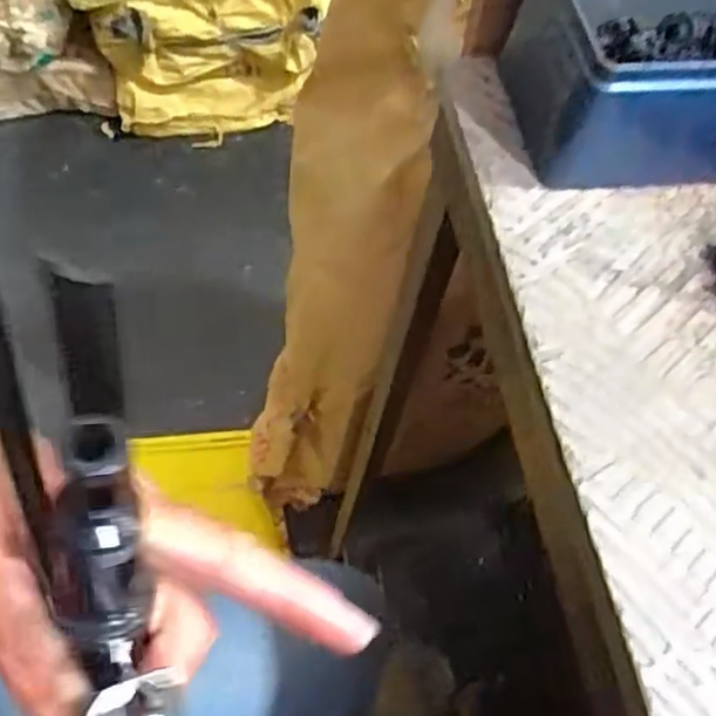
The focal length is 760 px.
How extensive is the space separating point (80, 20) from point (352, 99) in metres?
0.836

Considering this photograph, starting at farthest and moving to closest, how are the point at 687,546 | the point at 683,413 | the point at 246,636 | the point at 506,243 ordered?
1. the point at 246,636
2. the point at 506,243
3. the point at 683,413
4. the point at 687,546

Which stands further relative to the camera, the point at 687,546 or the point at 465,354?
the point at 465,354

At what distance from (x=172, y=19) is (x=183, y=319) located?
1.688 ft

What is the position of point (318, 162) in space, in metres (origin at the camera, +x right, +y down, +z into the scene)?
(-0.038, -0.168, 0.689)

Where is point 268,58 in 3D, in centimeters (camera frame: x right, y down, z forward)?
(-16.2, -52.0, 139.3)

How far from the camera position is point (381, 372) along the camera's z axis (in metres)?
0.655

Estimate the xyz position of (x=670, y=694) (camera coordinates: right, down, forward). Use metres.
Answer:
(0.102, 0.112, 0.250)

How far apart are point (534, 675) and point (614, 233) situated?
57.3 centimetres

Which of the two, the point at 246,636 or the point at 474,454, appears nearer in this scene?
the point at 246,636

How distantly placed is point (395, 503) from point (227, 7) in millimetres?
922

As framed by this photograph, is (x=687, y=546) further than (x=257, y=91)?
No

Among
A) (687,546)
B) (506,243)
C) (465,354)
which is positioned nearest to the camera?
(687,546)

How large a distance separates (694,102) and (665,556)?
19.2 centimetres

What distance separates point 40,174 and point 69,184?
5.6cm

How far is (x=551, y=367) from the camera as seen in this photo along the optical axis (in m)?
0.314

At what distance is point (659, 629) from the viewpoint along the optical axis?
0.854ft

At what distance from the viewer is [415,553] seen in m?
0.787

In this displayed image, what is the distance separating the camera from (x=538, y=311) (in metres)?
0.330

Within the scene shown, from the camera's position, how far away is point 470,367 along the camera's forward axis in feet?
2.076

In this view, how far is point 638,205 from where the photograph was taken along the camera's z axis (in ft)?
1.226

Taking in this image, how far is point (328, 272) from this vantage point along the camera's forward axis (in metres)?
0.721

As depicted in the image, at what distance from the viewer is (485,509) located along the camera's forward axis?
75.9cm
